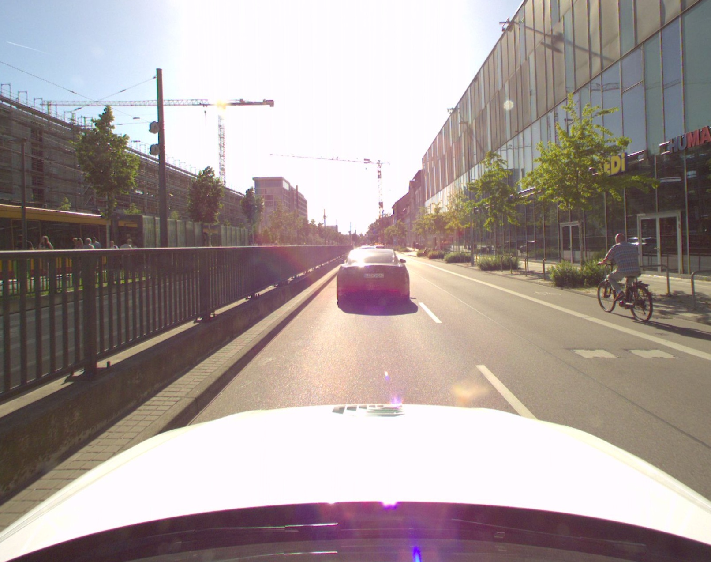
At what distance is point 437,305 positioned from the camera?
425 inches

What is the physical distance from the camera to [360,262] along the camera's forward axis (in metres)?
10.8

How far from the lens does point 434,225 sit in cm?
4458

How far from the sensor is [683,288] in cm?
1246

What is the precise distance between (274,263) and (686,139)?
1433 centimetres

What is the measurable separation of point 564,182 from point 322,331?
11.2m

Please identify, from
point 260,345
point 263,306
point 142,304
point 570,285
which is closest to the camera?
point 142,304

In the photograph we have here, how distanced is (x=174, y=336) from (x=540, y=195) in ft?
47.6

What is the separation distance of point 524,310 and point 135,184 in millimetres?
13594

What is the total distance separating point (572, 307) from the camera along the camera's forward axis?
1041cm

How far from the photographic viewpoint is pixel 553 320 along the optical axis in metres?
8.58

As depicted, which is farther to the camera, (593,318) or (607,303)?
(607,303)

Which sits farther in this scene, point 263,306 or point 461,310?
point 461,310

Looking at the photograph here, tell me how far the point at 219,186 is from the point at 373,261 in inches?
677

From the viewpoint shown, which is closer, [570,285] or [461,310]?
[461,310]

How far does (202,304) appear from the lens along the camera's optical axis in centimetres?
597

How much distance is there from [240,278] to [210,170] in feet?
63.7

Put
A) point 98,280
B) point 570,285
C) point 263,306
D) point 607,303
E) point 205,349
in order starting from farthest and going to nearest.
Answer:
point 570,285
point 607,303
point 263,306
point 205,349
point 98,280

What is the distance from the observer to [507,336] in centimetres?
719

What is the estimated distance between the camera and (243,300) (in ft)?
26.5

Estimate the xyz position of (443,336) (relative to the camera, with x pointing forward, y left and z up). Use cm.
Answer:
(721, -148, -89)

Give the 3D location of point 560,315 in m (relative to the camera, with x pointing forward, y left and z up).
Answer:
(9.12, -4.36, -0.72)

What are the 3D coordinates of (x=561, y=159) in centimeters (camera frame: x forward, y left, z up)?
(1412, -701, 409)
